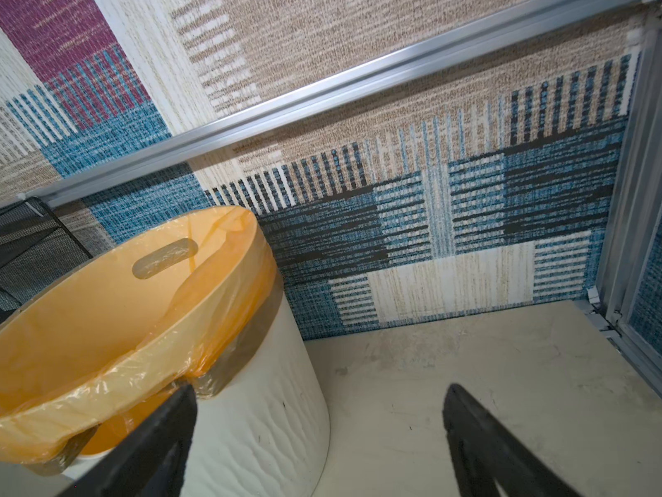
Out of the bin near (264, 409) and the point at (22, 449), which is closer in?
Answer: The point at (22, 449).
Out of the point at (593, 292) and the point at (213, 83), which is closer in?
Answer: The point at (213, 83).
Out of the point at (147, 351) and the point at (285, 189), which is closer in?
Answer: The point at (147, 351).
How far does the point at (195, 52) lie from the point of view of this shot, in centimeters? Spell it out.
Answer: Thirty-three centimetres.
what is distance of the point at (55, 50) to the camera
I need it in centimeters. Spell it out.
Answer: Thirty-three centimetres.
